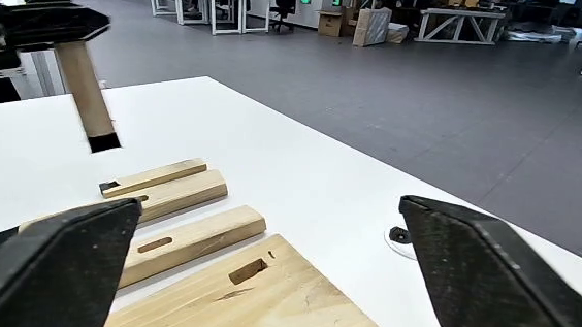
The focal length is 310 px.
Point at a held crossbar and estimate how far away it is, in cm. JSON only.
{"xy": [87, 95], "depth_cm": 26.9}
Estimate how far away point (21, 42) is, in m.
0.221
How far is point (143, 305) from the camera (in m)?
0.239
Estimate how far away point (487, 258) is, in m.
0.062
